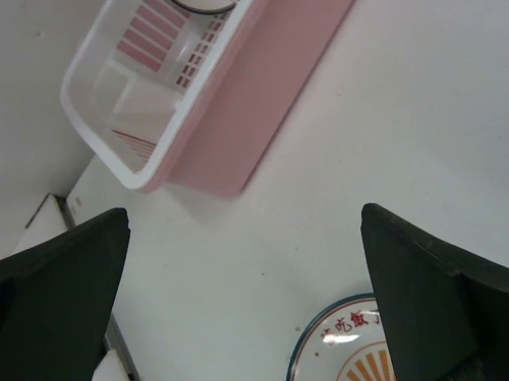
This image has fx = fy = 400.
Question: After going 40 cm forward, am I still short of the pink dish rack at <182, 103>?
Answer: nope

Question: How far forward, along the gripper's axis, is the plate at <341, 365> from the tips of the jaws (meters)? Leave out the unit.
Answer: 0.006

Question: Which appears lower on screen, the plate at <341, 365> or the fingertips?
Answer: the plate at <341, 365>

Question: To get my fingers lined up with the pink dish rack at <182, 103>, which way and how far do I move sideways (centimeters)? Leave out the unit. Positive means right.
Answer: -6.3

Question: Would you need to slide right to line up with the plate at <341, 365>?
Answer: yep

